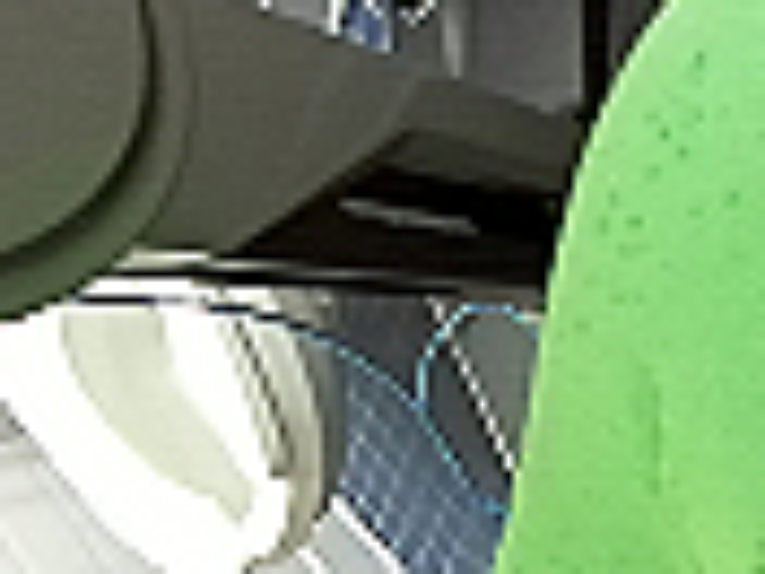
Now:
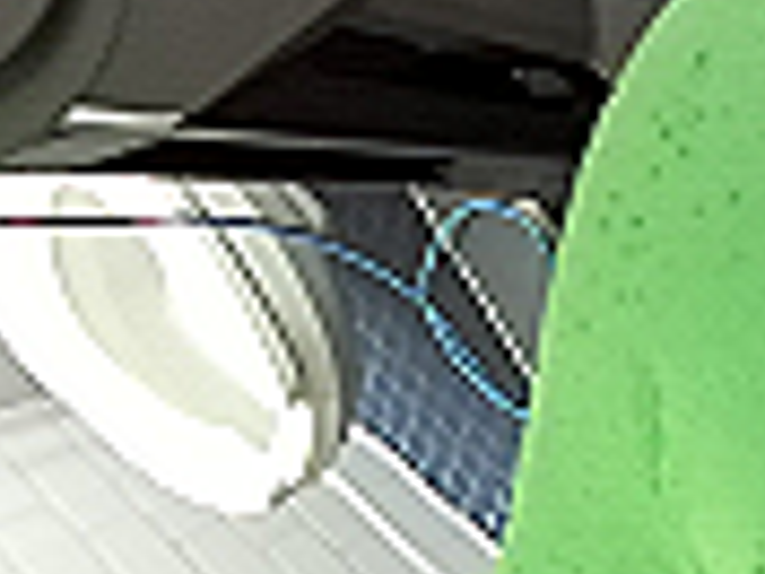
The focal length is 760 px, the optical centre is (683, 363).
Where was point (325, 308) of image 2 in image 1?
[322, 390]
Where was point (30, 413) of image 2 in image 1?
[5, 455]
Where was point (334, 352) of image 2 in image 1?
[324, 430]
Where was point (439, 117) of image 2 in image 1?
[457, 255]
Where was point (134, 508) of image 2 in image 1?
[96, 563]
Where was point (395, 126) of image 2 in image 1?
[416, 263]
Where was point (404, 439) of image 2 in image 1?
[380, 517]
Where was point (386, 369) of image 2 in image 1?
[373, 443]
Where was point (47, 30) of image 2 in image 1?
[112, 192]
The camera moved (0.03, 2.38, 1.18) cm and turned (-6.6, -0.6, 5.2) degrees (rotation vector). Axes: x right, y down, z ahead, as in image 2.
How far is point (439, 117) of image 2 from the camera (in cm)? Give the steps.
Match in image 1: (457, 255)
Lens distortion: small
With the camera's turn undone = (457, 255) rotated by (6.6, 0.6, -5.2) degrees = (448, 186)
Disparity in y = 186 - 117 = 69 px
Pixels from centre = 186 - 363 = -177 px
Depth = (focal length * move down - pixels from centre * move ahead) / disparity = (760 * 2.38 - (-177) * 1.18) / 69 = (1808.8 - (-208.86)) / 69 = 2017.66 / 69 = 29.2 cm
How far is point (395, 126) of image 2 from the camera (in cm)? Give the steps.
Match in image 1: (416, 263)
Lens distortion: small
With the camera's turn undone = (416, 263) rotated by (6.6, 0.6, -5.2) degrees = (408, 198)
Disparity in y = 198 - 126 = 72 px
Pixels from centre = 198 - 363 = -165 px
Depth = (focal length * move down - pixels from centre * move ahead) / disparity = (760 * 2.38 - (-165) * 1.18) / 72 = (1808.8 - (-194.7)) / 72 = 2003.5 / 72 = 27.8 cm
